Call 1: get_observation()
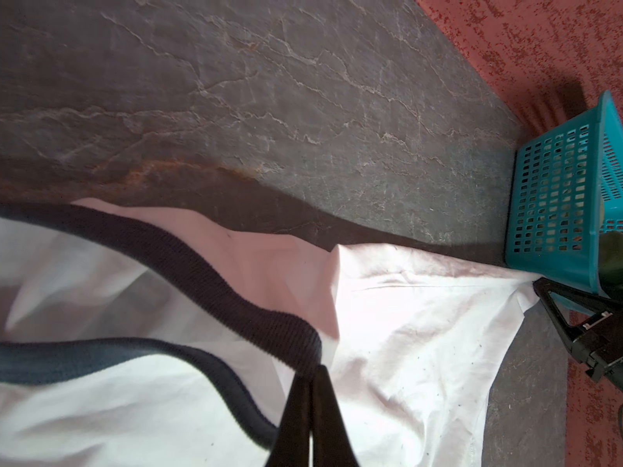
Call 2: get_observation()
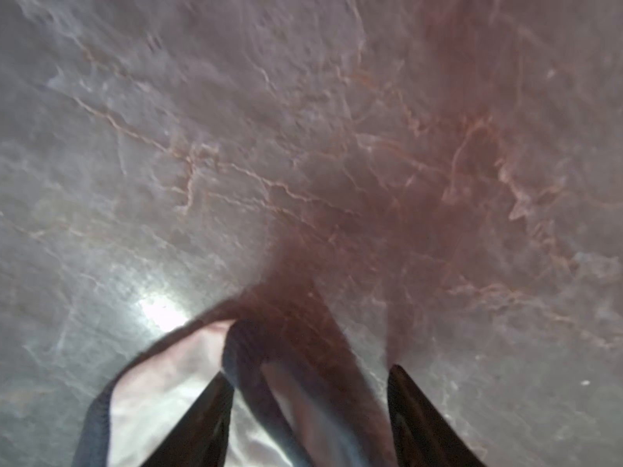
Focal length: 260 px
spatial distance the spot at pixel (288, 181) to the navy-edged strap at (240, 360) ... 0.058 meters
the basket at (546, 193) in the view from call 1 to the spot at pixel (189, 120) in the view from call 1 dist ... 0.463 meters
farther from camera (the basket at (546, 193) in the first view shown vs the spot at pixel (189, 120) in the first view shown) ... the basket at (546, 193) in the first view shown
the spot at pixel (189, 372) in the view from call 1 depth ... 0.145 meters
